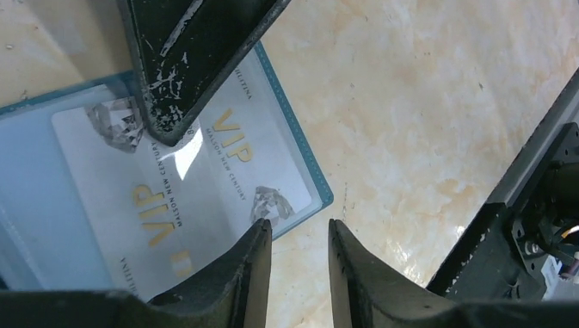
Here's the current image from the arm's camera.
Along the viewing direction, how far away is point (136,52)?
Looks like 13.9 cm.
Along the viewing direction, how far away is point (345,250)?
Looks like 10.7 cm.
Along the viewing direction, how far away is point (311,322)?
Looks like 21.3 cm.
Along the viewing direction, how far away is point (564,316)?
Looks like 3.1 cm.
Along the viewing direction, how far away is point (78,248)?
Looks like 14.6 cm.
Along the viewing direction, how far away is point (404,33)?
Looks like 27.8 cm.
